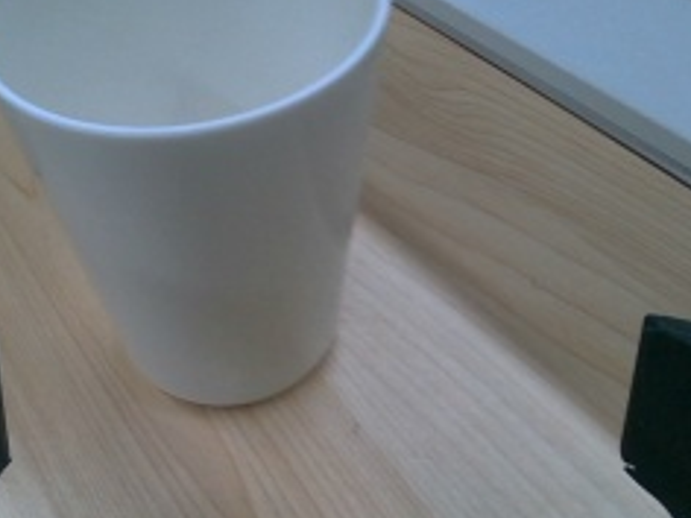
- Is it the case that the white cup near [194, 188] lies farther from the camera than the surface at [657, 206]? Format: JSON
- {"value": false}
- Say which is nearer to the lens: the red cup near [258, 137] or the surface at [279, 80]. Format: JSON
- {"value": null}
